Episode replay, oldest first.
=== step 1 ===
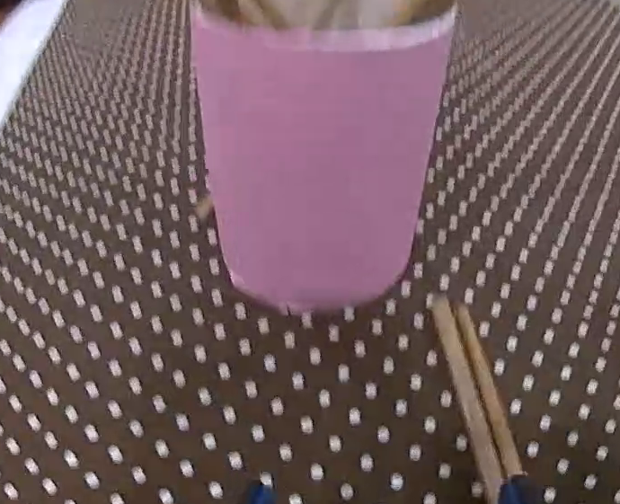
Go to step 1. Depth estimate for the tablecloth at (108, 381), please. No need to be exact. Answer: 18 cm, roughly.
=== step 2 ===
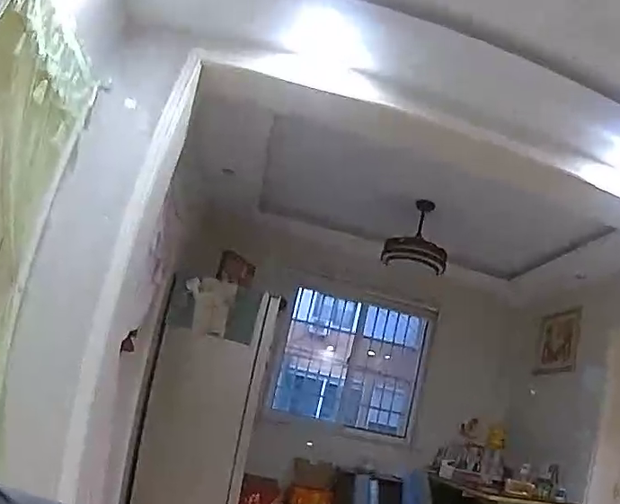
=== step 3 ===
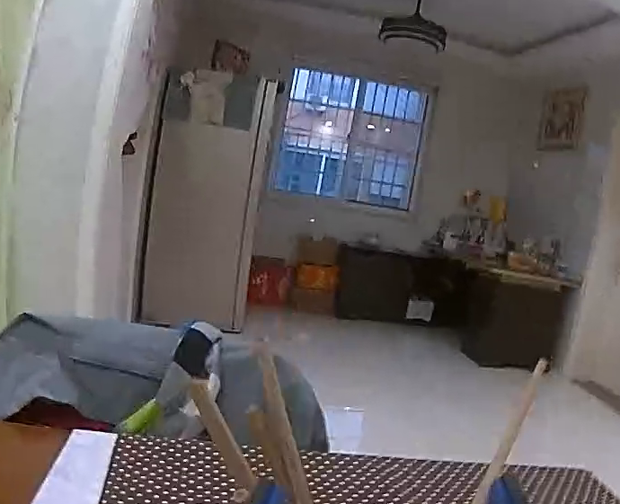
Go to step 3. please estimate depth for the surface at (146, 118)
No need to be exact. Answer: Approximately 313 cm.
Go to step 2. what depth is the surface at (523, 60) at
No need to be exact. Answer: The depth is 212 cm.
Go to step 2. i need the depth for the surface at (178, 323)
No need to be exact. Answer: I'd estimate 357 cm.
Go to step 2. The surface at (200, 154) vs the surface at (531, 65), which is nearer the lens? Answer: The surface at (531, 65) is closer.
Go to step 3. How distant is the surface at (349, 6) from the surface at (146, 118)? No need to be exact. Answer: approx 201 cm
